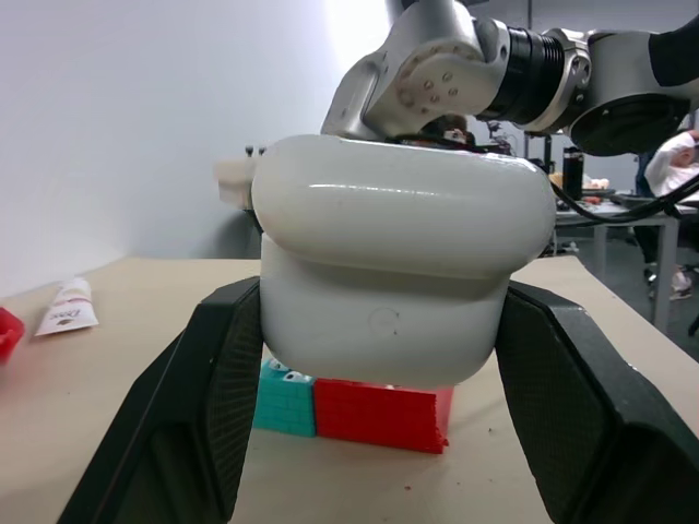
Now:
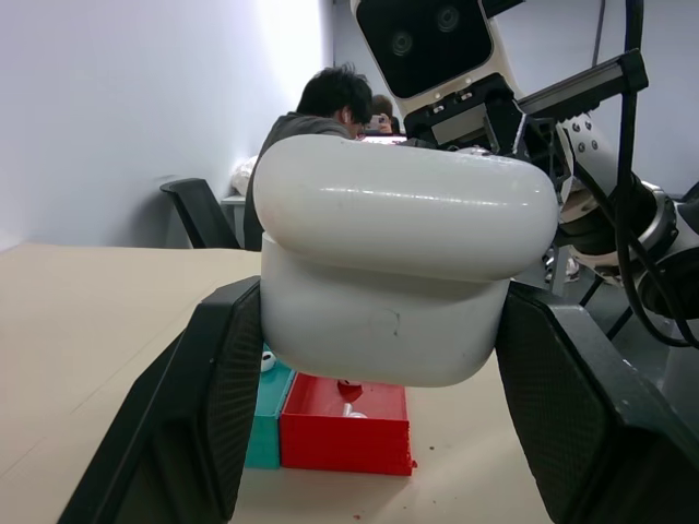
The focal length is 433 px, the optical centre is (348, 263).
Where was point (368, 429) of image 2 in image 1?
[397, 401]
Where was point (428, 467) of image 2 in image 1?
[463, 450]
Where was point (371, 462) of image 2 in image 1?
[402, 436]
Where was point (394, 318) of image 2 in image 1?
moved
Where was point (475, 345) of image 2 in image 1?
on the gripper
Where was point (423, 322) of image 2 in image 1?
moved
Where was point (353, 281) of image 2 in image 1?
moved
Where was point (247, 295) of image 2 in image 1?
on the gripper
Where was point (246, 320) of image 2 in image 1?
on the gripper
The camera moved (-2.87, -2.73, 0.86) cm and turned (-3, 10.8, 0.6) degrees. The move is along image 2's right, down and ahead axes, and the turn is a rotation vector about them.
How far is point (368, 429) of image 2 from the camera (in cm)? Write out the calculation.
In image 1: (397, 401)
Lens distortion: small
Without the rotation = (397, 401) rotated by (3, -10.8, -0.6) degrees = (316, 376)
Disparity in y = 376 - 429 = -53 px
Pixels from centre = 376 - 263 = 113 px
Depth = (focal length * move down - pixels from centre * move ahead) / disparity = (433 * (-2.73) - 113 * 0.86) / (-53) = (-1182.09 - 97.18) / (-53) = -1279.27 / (-53) = 24.1 cm
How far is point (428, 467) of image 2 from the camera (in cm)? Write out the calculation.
In image 1: (463, 450)
Lens distortion: small
Without the rotation = (463, 450) rotated by (3, -10.8, -0.6) degrees = (379, 418)
Disparity in x = 379 - 428 = -49 px
Pixels from centre = 379 - 348 = 31 px
Depth = (focal length * move right - pixels from centre * move ahead) / disparity = (433 * (-2.87) - 31 * 0.86) / (-49) = (-1242.71 - 26.66) / (-49) = -1269.37 / (-49) = 25.9 cm
